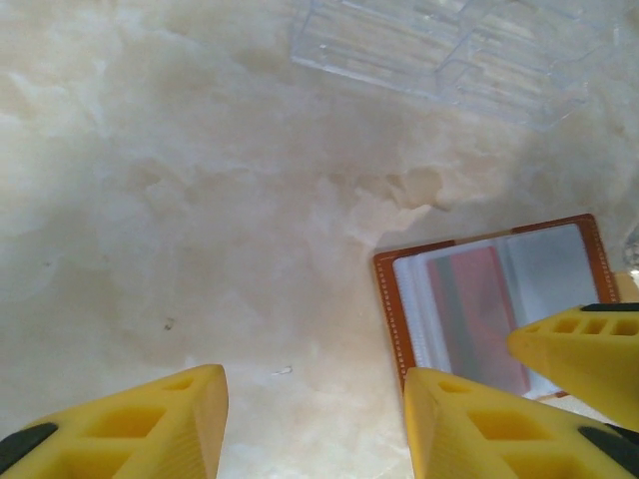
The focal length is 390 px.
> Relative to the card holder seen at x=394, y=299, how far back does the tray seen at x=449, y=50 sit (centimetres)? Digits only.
6
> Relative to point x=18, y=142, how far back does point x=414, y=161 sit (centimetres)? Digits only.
7
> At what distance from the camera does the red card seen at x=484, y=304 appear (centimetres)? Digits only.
22
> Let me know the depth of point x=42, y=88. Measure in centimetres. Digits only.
17
